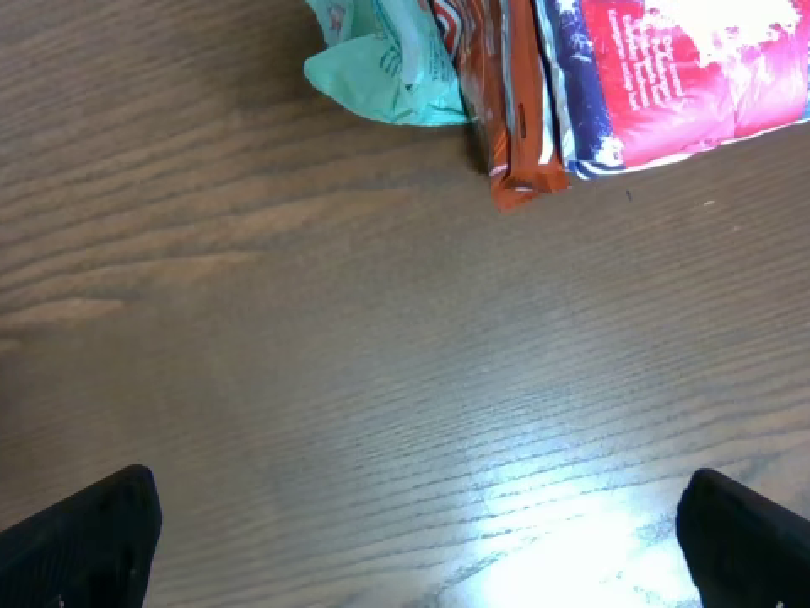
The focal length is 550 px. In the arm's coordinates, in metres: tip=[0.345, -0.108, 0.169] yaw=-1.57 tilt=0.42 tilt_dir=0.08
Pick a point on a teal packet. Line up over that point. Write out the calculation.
Teal packet: at (382, 70)
Where the gripper would land: (423, 359)
Offset right in the image ≈ -0.018 m
Offset up in the image ≈ 0.125 m
Image right, in the arm's axes = (cos(yaw), sin(yaw)) = (cos(-1.57), sin(-1.57)) = (0.001, -1.000)
Image up, in the arm's axes = (-sin(yaw), cos(yaw)) = (1.000, 0.001)
Move = offset right × image right + offset up × image up = -0.018 × (0.001, -1.000) + 0.125 × (1.000, 0.001) = (0.125, 0.018) m
New position = tip + move = (0.345, -0.108) + (0.125, 0.018) = (0.470, -0.090) m
Distance to move = √(0.125² + 0.018²) = 0.126 m
Lined up before the move (within 0.02 m)? 0.126 ≥ 0.02, so no
